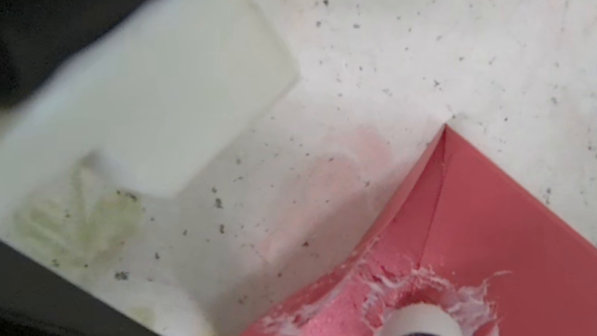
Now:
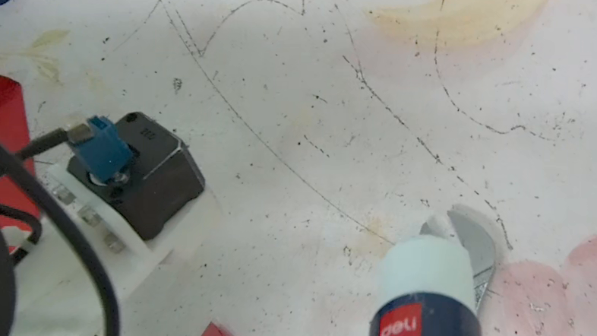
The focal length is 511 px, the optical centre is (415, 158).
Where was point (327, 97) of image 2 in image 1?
out of view
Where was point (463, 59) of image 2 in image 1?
out of view
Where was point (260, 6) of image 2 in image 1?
out of view
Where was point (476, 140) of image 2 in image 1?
out of view
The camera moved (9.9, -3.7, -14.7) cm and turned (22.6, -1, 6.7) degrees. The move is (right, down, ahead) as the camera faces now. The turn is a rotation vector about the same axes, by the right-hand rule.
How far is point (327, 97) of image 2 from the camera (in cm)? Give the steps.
Same point in image 1: out of view, so can't triangulate
Depth by eye ≈ 31.9 cm
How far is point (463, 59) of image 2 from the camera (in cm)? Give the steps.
Same point in image 1: out of view, so can't triangulate
Depth by eye ≈ 31.7 cm
